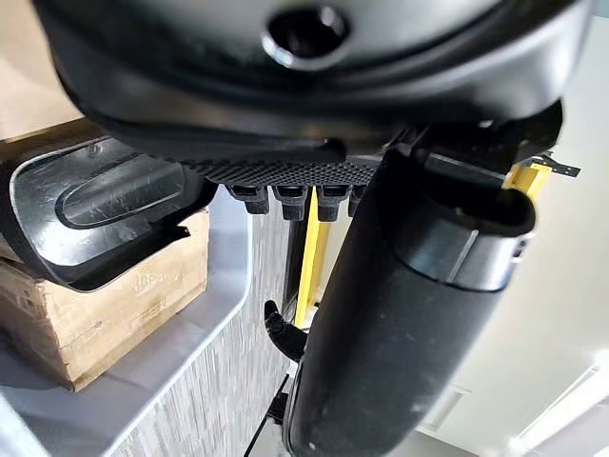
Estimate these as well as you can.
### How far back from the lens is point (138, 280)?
Roughly 394 millimetres.

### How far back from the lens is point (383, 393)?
Roughly 75 millimetres.

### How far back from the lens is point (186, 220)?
Roughly 451 millimetres.

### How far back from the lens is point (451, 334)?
Roughly 63 millimetres.

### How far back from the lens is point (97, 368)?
Roughly 378 millimetres.

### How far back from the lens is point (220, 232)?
Roughly 561 millimetres.

